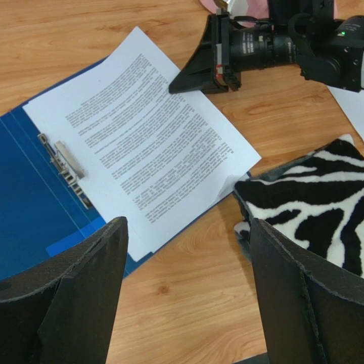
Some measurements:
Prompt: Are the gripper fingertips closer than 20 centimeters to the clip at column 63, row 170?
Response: Nope

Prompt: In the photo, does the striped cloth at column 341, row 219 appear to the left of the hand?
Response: Nope

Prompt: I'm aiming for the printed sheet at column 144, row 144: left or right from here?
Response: Left

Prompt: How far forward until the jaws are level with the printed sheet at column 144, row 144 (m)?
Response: Around 0.299 meters

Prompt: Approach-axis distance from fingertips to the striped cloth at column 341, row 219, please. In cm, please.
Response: Around 18.1 centimeters

